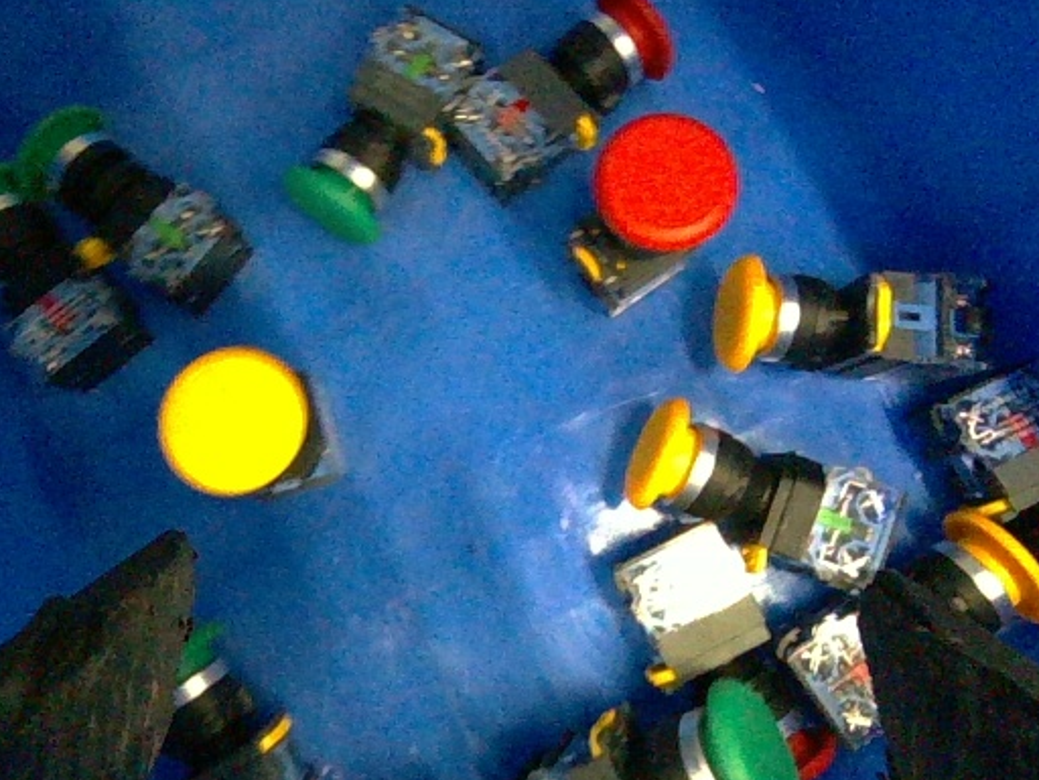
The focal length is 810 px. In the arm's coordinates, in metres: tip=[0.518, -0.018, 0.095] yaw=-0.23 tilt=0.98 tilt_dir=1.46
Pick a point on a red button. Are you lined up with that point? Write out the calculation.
Red button: at (666, 181)
Going straight down, the gripper lands at: (562, 700)
Offset right in the picture ≈ 0.036 m
Offset up in the picture ≈ 0.126 m
Picture right, in the arm's axes = (cos(yaw), sin(yaw)) = (cos(-0.23), sin(-0.23)) = (0.974, -0.228)
Picture up, in the arm's axes = (-sin(yaw), cos(yaw)) = (0.228, 0.974)
Move = offset right * picture right + offset up * picture up = 0.036 * (0.974, -0.228) + 0.126 * (0.228, 0.974) = (0.064, 0.115) m
Target = tip + move = (0.518, -0.018) + (0.064, 0.115) = (0.582, 0.097) m
Length of the move = sqrt(0.064^2 + 0.115^2) = 0.132 m
Lined up (within 0.02 m)? 0.132 >= 0.02, so no
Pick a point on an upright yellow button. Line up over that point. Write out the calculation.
Upright yellow button: at (234, 419)
Going straight down, the gripper lands at: (562, 700)
Offset right in the picture ≈ -0.076 m
Offset up in the picture ≈ 0.057 m
Picture right, in the arm's axes = (cos(yaw), sin(yaw)) = (cos(-0.23), sin(-0.23)) = (0.974, -0.228)
Picture up, in the arm's axes = (-sin(yaw), cos(yaw)) = (0.228, 0.974)
Move = offset right * picture right + offset up * picture up = -0.076 * (0.974, -0.228) + 0.057 * (0.228, 0.974) = (-0.061, 0.073) m
Target = tip + move = (0.518, -0.018) + (-0.061, 0.073) = (0.457, 0.055) m
Length of the move = sqrt((-0.061)^2 + 0.073^2) = 0.095 m
Lined up to begin with (within 0.02 m)? 0.095 >= 0.02, so no
